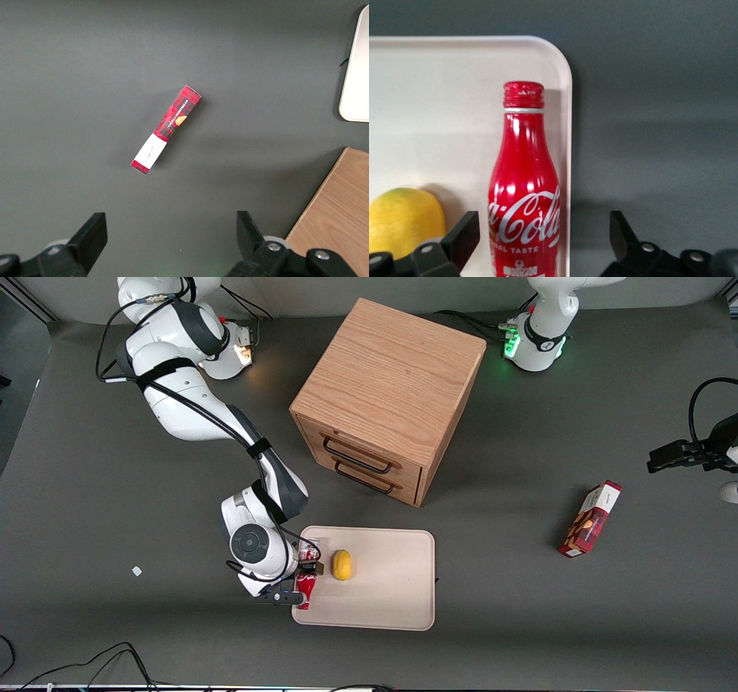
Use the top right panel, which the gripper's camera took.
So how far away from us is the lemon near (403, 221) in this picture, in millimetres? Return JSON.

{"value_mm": 153}

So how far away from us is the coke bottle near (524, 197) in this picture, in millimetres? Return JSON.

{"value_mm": 139}

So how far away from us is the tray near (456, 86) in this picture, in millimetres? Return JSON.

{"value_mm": 185}

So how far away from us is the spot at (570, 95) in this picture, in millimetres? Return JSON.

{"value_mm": 176}

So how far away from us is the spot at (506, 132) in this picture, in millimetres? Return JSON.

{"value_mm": 148}

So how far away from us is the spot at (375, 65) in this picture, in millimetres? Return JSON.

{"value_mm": 186}

